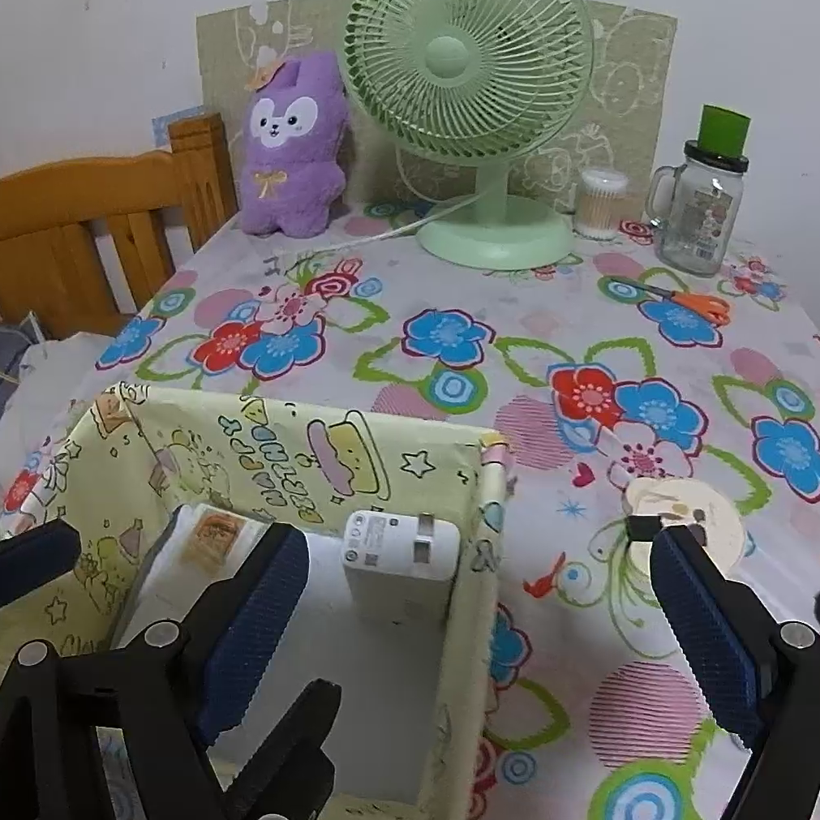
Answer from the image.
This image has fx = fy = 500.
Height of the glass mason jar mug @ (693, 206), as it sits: 13 cm
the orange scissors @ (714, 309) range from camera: 45 cm
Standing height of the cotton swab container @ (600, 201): 7 cm
